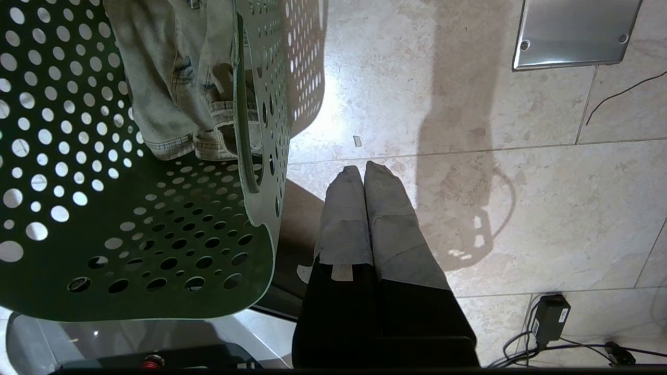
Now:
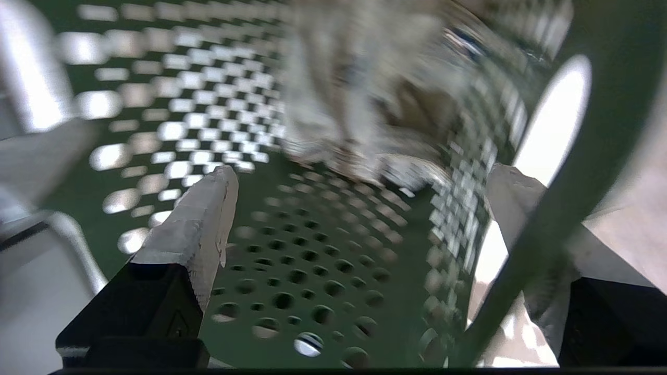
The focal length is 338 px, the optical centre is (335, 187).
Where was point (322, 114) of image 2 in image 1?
[174, 112]
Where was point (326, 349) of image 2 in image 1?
[212, 282]
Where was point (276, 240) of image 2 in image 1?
[160, 224]
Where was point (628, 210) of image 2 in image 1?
[429, 125]
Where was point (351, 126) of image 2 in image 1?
[201, 116]
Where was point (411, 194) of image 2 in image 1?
[273, 159]
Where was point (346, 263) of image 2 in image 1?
[223, 223]
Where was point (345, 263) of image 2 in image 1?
[223, 224]
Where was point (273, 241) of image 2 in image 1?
[156, 226]
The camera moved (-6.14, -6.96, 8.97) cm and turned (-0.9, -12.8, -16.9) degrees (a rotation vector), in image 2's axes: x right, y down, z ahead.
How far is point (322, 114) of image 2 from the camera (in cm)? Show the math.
Same point in image 1: (174, 112)
Lens distortion: small
With the camera's turn undone = (174, 112) rotated by (0.9, 12.8, 16.9) degrees = (284, 81)
Disparity in x = 284 - 322 = -38 px
Pixels from centre = 284 - 335 = -51 px
Depth = (focal length * move right - pixels from centre * move ahead) / disparity = (338 * (-6.14) - (-51) * 8.97) / (-38) = (-2075.32 - (-457.47)) / (-38) = -1617.85 / (-38) = 42.6 cm
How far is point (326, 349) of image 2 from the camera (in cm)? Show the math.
Same point in image 1: (212, 282)
Lens distortion: small
With the camera's turn undone = (212, 282) rotated by (0.9, 12.8, 16.9) degrees = (272, 244)
Disparity in y = 244 - 349 = -105 px
Pixels from centre = 244 - 187 = 57 px
Depth = (focal length * move down - pixels from centre * move ahead) / disparity = (338 * (-6.96) - 57 * 8.97) / (-105) = (-2352.48 - 511.29) / (-105) = -2863.77 / (-105) = 27.3 cm
